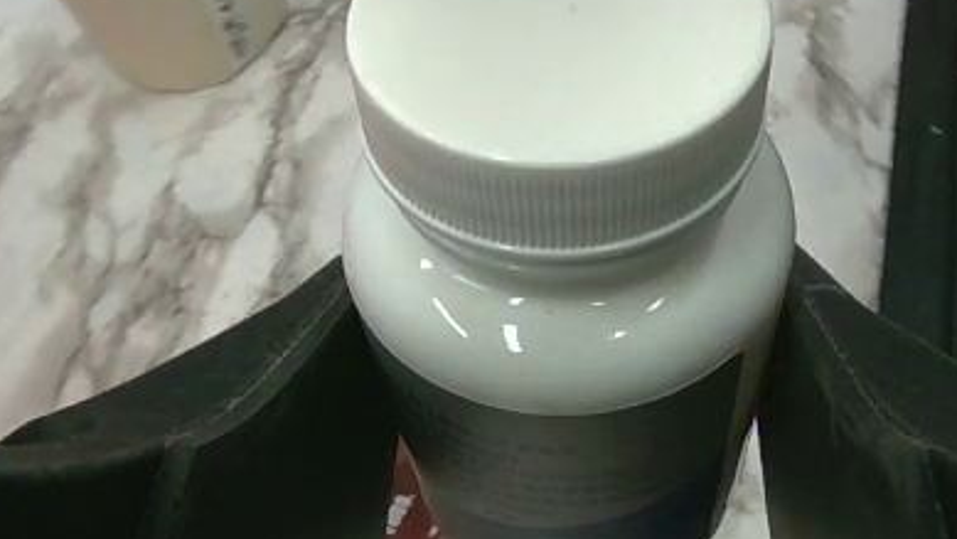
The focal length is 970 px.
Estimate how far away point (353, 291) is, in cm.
10.5
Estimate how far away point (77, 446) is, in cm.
7.0
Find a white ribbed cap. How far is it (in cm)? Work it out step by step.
Position in the image: (559, 47)
Opposite edges: (353, 73), (766, 73)
Span in pixels = 766 − 353 = 413 px
Real span ≈ 3.6 cm
Distance from the camera = focal length × real span ÷ span in pixels = 970 × 3.6 ÷ 413 = 8.5 cm
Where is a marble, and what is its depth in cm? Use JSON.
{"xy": [72, 225], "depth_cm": 47.5}
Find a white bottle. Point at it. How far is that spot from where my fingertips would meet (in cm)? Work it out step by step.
Where the fingertips would meet: pixel (582, 254), depth ≈ 14.9 cm
White bottle: pixel (571, 212), depth ≈ 8.2 cm
Ahead = object depth − fingertip depth = 8.2 − 14.9 = -6.7 cm
Right of the fingertips ≈ 0.2 cm
Down from the fingertips ≈ -1.2 cm
Total distance = √(ahead² + right² + down²) = √((-6.7)² + 0.2² + (-1.2)²) = 6.8 cm
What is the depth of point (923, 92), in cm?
51.0
